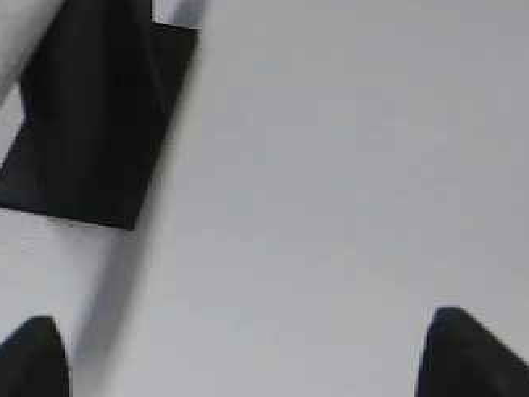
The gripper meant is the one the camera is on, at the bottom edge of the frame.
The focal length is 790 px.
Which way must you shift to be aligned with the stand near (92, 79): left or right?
left
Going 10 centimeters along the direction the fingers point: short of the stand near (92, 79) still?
yes
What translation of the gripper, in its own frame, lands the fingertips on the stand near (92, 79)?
6.9 centimeters left, 2.4 centimeters down, 27.0 centimeters forward
